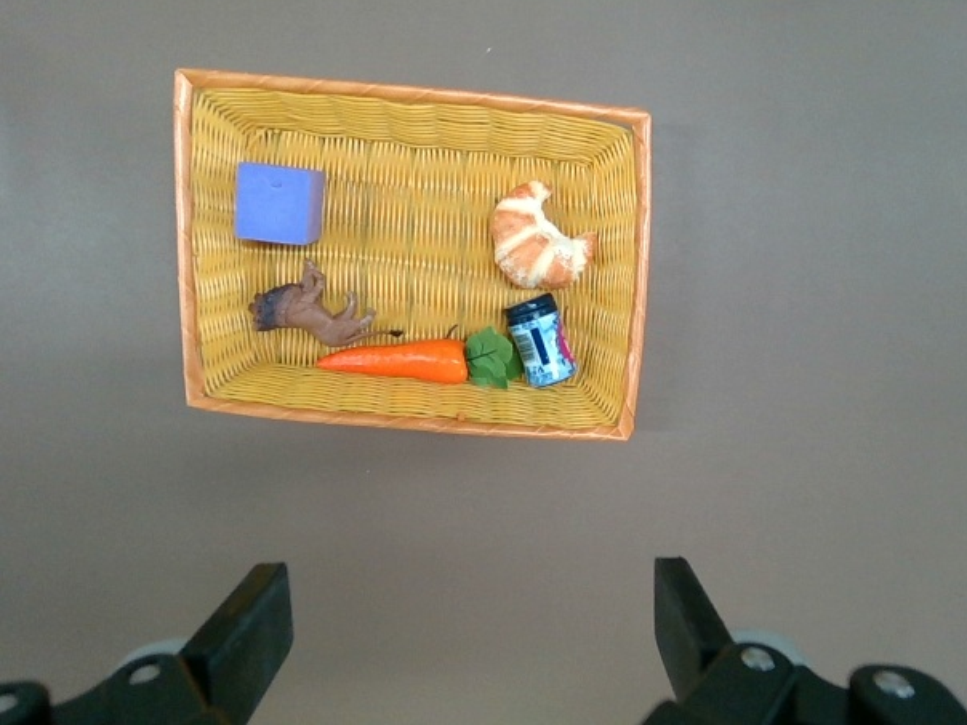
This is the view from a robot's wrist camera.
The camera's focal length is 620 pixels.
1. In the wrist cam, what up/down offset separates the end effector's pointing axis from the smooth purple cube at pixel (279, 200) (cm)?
Up: 13.7 centimetres
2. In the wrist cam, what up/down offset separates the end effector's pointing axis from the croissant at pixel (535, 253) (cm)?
Up: 9.4 centimetres
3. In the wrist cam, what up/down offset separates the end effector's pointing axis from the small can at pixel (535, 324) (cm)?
Up: 3.1 centimetres
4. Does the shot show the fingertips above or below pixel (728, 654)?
Above
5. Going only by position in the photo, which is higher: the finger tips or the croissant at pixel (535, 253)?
The croissant at pixel (535, 253)
